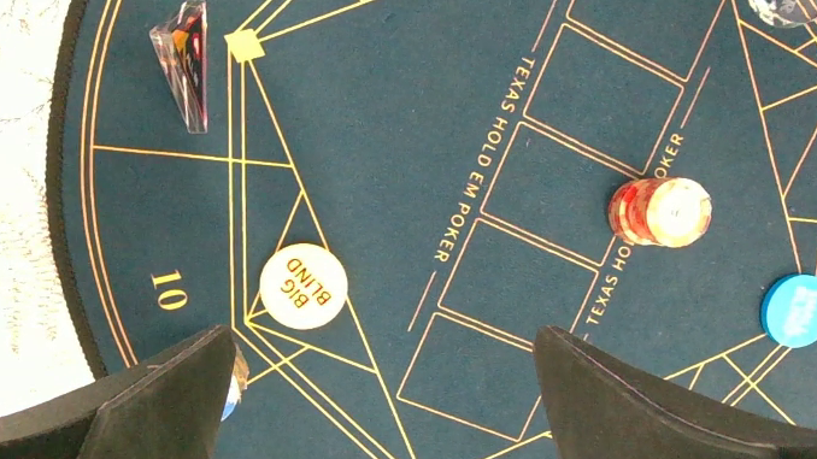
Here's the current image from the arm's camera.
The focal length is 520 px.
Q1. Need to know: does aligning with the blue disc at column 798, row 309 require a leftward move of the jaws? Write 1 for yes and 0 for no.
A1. 0

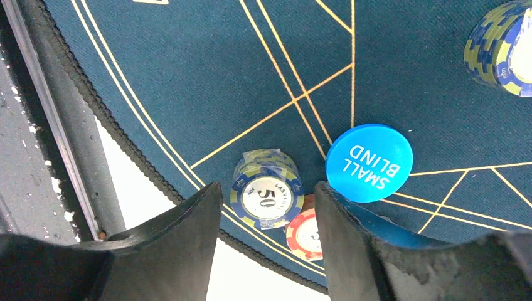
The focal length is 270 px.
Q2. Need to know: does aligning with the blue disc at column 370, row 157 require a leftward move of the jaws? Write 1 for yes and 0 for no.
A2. 0

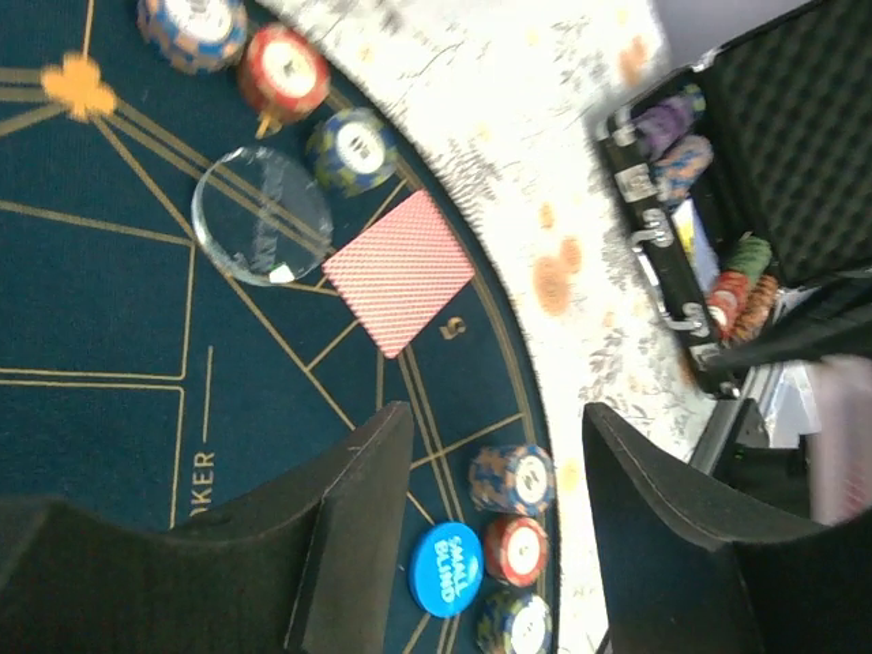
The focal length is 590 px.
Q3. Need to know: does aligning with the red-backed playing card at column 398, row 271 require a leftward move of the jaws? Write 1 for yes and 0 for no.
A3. 1

